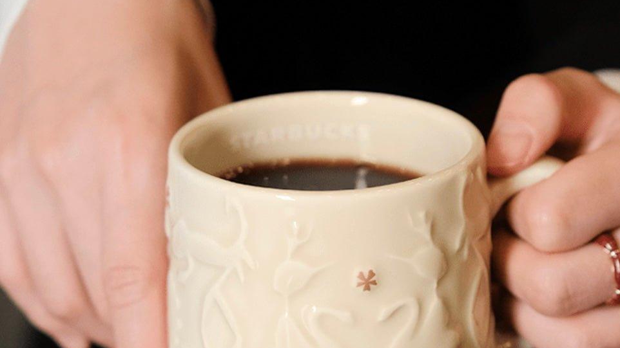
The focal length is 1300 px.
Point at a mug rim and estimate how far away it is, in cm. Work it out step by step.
Location: (325, 193)
Opposite edges: (168, 148), (483, 144)
Span in pixels = √((483 − 168)² + (148 − 144)²) = 315 px
Real span ≈ 8.1 cm
Depth = focal length × real span ÷ span in pixels = 1300 × 8.1 ÷ 315 = 33.4 cm
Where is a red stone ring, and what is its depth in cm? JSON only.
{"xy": [617, 267], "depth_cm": 37.9}
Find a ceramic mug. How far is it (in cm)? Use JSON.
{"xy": [334, 302], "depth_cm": 32.1}
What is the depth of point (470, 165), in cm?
33.0
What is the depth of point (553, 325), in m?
0.380
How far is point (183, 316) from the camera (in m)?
0.343
